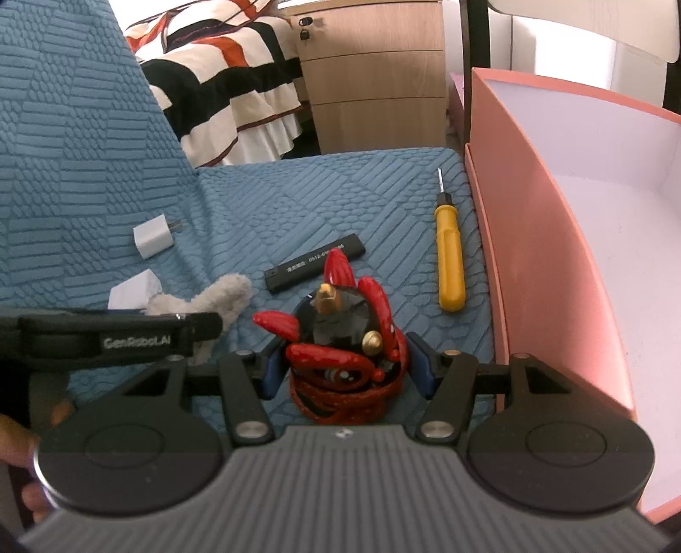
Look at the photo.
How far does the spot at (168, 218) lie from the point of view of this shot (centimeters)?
35cm
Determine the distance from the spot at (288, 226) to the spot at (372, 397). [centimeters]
22cm
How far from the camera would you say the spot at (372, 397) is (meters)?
0.11m
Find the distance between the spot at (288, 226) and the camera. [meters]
0.30m
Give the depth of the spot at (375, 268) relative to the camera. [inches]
10in
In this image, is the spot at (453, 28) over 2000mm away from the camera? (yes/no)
no
